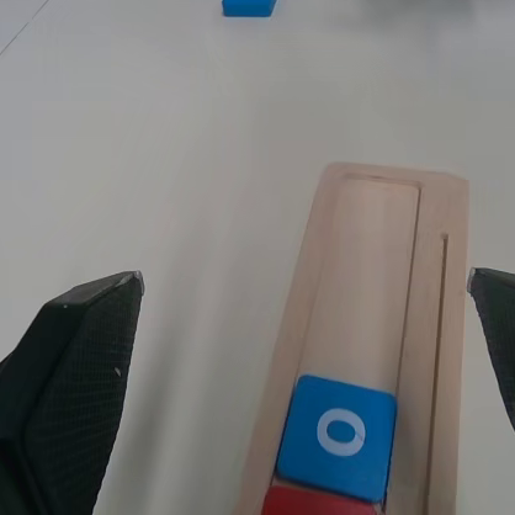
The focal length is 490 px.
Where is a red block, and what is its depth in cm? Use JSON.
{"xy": [291, 510], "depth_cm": 12.4}
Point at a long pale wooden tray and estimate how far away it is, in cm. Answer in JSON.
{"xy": [373, 309], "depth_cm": 17.3}
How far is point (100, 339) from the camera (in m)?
0.08
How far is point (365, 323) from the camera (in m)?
0.17
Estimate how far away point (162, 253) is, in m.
0.21
